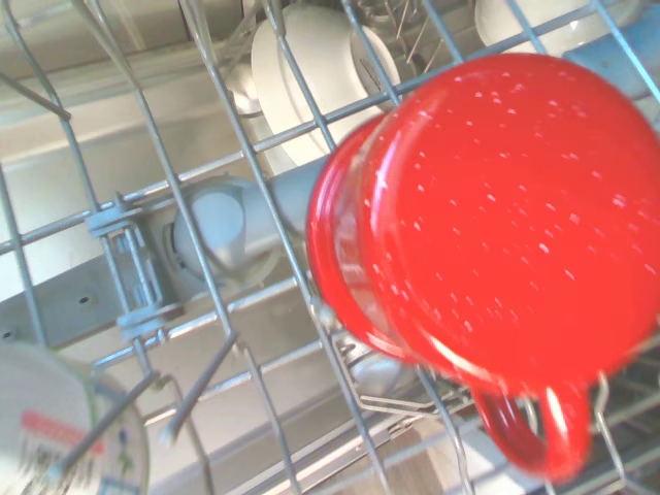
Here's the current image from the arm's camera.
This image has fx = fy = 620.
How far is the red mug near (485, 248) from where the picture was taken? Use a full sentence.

The estimated depth of the red mug near (485, 248) from the camera is 14.0 centimetres.

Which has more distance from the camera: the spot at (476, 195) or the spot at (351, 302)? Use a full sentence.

Of the spot at (351, 302) and the spot at (476, 195), the one sitting further away is the spot at (351, 302).

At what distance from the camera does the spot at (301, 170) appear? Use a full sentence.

The spot at (301, 170) appears at a camera distance of 25.4 centimetres.

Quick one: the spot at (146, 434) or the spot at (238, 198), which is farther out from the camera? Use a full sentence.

In terms of distance to the camera, between the spot at (238, 198) and the spot at (146, 434) the larger belongs to the spot at (238, 198).

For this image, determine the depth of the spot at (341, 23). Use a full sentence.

The camera sees the spot at (341, 23) at a depth of 49.9 centimetres.

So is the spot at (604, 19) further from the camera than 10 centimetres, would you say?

Yes.

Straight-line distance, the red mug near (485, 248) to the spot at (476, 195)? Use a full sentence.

The red mug near (485, 248) and the spot at (476, 195) are 1.2 centimetres apart.

